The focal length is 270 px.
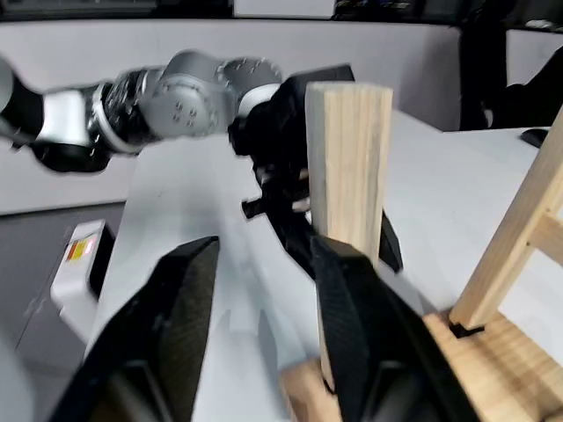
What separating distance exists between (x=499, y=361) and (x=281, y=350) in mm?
189

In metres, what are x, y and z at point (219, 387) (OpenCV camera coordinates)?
(-0.047, 0.132, 0.219)

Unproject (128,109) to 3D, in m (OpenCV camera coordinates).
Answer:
(-0.141, -0.111, 0.255)

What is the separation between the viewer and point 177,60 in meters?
0.24

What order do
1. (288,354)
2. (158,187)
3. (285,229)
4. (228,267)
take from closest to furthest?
(285,229) < (288,354) < (228,267) < (158,187)

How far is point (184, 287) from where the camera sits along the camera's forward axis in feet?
0.23

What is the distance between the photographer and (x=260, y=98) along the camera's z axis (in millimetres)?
221

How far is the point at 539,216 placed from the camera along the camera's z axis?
179 mm

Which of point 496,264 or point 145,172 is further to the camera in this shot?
point 145,172

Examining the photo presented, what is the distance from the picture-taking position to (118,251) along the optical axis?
0.35 meters

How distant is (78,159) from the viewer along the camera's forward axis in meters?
0.27

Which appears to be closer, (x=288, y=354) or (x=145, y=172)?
(x=288, y=354)

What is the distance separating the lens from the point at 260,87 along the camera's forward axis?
22.5 centimetres

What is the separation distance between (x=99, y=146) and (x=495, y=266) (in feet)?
1.23

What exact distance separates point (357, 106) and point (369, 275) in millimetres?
79

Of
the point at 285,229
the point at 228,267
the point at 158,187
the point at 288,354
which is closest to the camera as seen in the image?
the point at 285,229

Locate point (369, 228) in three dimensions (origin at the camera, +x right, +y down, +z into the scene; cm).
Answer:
(5.1, 0.1, 14.7)

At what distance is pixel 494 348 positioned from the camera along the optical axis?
23.8 centimetres

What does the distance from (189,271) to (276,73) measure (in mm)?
224

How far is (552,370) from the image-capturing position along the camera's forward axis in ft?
0.73

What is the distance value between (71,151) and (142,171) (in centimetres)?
26.4

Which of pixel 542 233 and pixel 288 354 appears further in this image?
pixel 288 354
